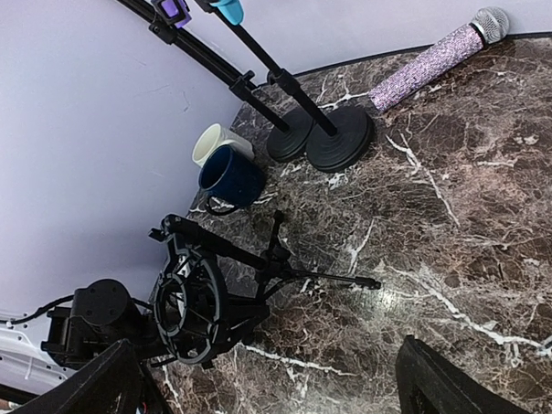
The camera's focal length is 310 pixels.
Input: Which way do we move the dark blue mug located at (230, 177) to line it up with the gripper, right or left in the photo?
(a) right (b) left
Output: (a)
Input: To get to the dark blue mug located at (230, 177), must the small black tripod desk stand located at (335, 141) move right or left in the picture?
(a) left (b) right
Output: (a)
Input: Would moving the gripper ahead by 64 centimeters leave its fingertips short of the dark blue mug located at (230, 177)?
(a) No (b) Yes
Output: (a)
